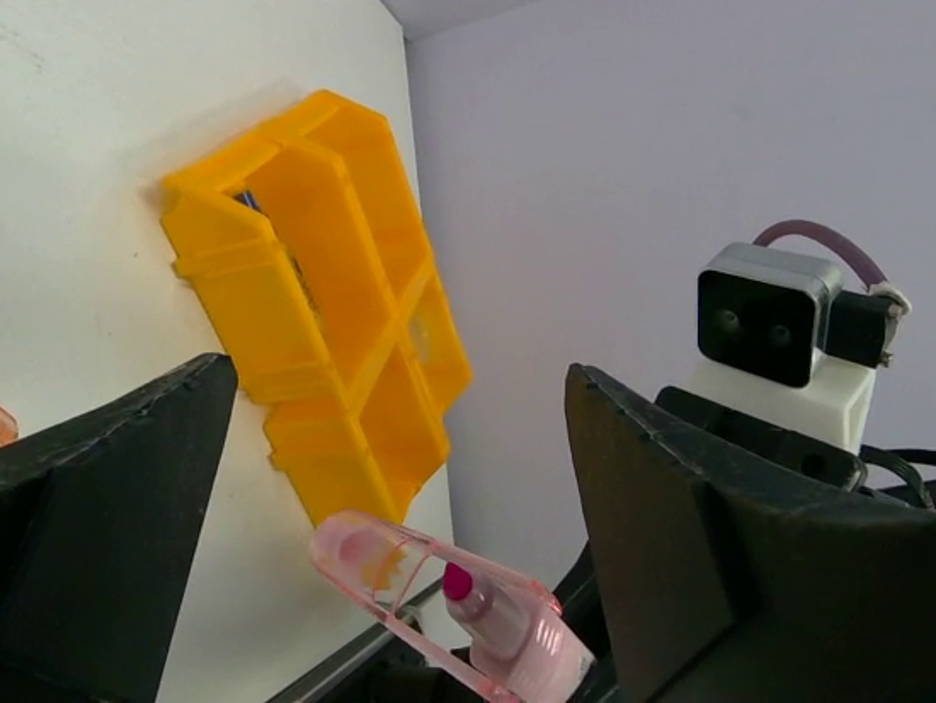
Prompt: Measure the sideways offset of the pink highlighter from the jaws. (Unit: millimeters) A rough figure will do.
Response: right 29 mm

